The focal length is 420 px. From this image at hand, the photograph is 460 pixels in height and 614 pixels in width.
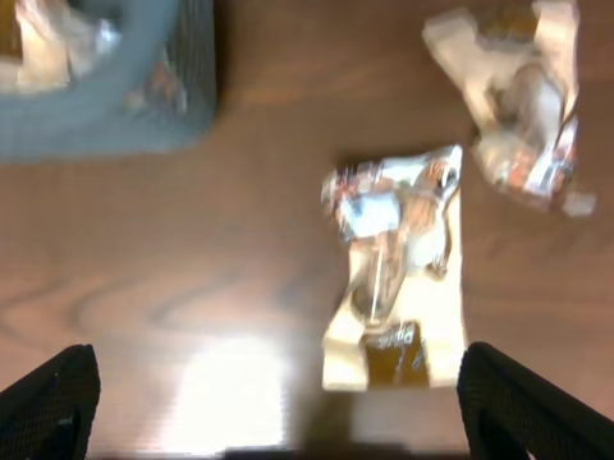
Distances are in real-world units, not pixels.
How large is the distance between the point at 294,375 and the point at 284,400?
0.030 m

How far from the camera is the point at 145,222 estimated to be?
451 millimetres

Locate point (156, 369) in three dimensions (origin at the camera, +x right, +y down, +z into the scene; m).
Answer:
(-0.166, 0.154, 0.448)

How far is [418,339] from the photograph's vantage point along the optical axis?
0.435 meters

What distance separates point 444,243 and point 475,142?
0.112 m

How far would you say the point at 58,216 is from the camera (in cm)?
45.4

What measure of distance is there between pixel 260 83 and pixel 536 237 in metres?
0.333

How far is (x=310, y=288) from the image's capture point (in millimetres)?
445

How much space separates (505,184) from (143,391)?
42.8 centimetres

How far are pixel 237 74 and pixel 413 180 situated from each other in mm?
222

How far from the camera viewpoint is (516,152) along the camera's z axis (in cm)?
37.9

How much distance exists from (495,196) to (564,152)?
8.0 cm

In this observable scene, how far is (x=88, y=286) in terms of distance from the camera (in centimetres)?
45.1

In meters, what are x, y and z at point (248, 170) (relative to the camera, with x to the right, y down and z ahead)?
(-0.064, -0.065, 0.449)

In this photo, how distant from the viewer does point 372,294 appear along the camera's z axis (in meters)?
0.412

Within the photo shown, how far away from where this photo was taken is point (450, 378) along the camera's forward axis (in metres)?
0.435

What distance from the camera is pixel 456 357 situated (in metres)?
0.437

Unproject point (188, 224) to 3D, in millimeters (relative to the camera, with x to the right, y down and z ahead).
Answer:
(-130, -6, 450)
